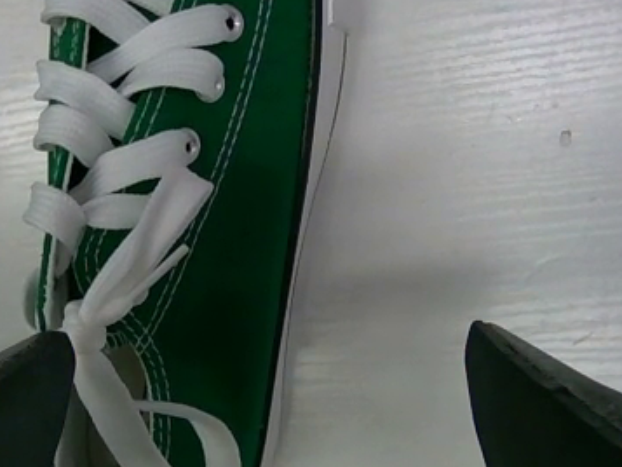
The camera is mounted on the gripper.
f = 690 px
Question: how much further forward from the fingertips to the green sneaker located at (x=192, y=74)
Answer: 0.063 metres

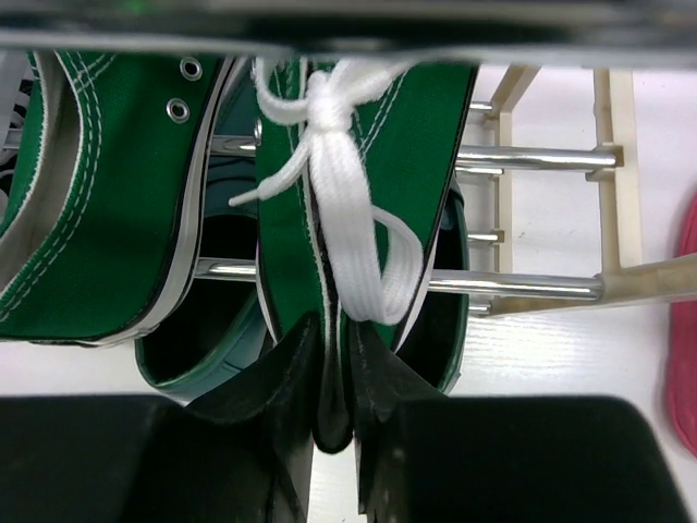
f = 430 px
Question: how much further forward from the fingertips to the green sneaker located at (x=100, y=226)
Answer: 0.015 metres

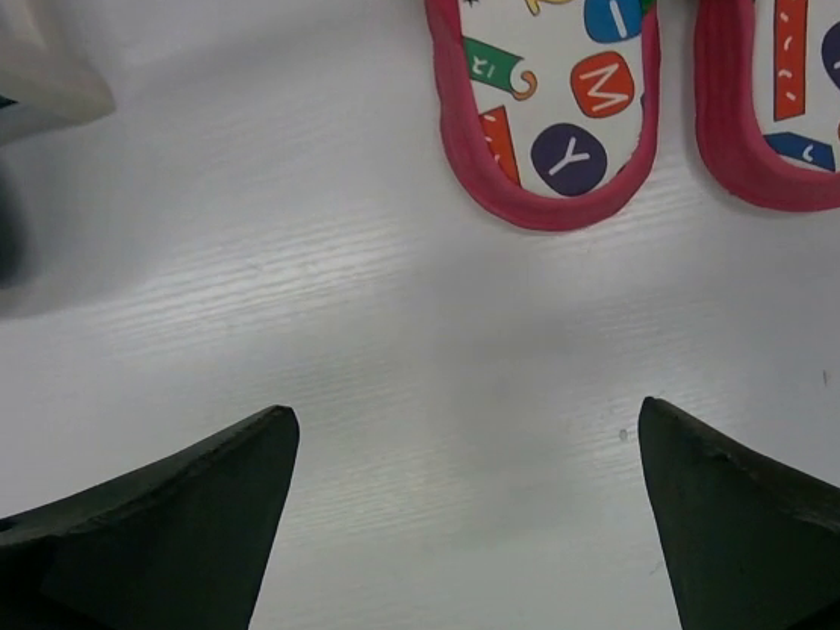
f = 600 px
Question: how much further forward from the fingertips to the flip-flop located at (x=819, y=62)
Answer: 0.124 metres

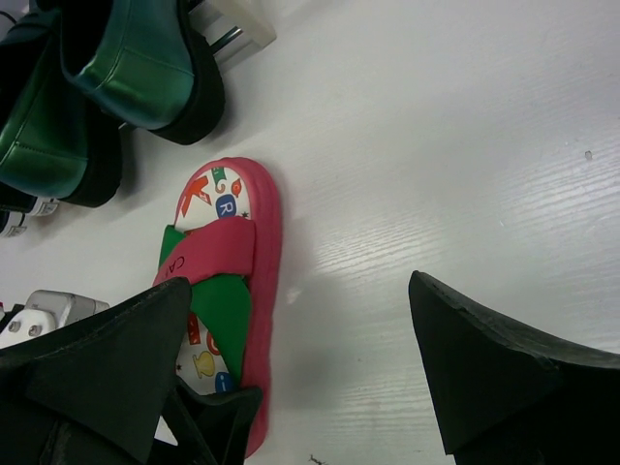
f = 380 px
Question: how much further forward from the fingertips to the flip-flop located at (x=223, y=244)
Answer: 0.098 metres

